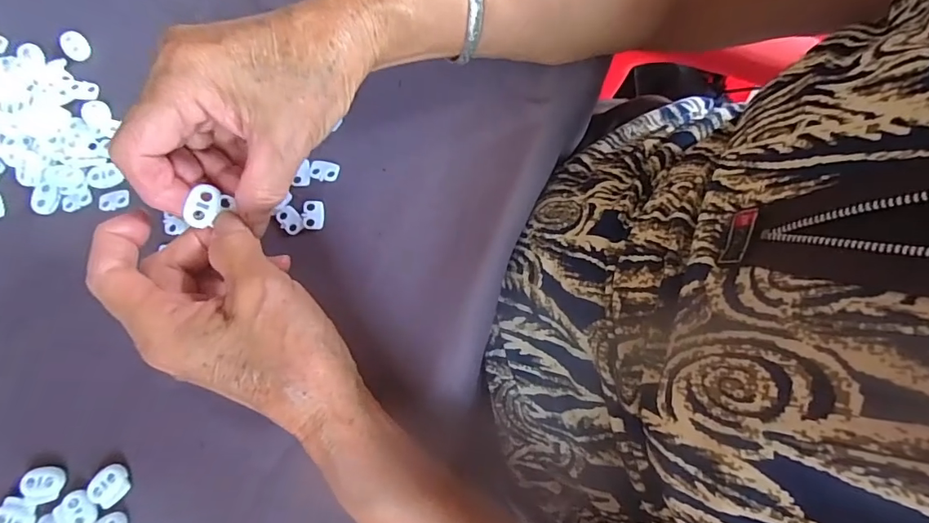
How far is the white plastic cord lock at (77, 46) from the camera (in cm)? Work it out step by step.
Edge pixels: (59, 46), (90, 46)
Actual size ≈ 2.1 cm
Apparent size = 90 - 59 = 31 px
Focal length ≈ 480 px
Distance from the camera = focal length × actual size / apparent size = 480 × 2.1 / 31 = 32.5 cm
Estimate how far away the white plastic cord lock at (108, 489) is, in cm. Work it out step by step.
Edge pixels: (126, 467), (91, 502)
Actual size ≈ 2.8 cm
Apparent size = √((126 - 91)² + (502 - 467)²) = 49 px
Distance from the camera = focal length × actual size / apparent size = 480 × 2.8 / 49 = 27.4 cm
